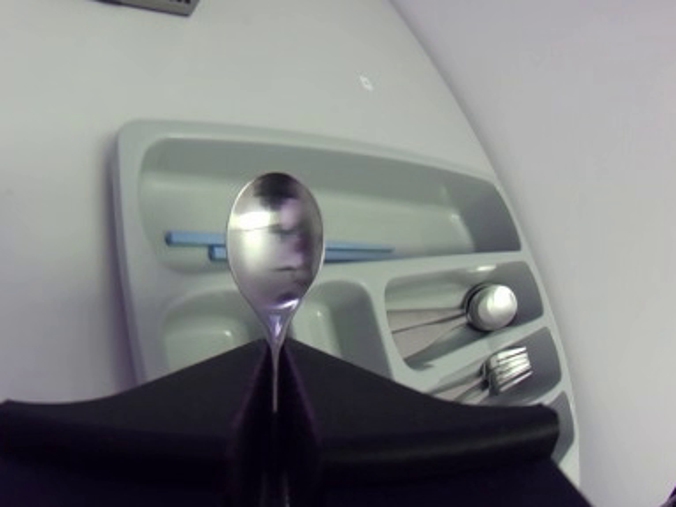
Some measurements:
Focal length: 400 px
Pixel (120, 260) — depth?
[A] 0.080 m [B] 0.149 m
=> B
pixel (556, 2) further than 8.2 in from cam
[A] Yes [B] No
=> A
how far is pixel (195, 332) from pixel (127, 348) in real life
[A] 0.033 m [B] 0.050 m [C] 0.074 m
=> A
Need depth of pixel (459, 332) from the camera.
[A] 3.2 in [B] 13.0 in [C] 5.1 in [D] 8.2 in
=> B
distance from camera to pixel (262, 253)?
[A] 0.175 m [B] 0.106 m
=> B
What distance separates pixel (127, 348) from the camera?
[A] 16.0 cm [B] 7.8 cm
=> A
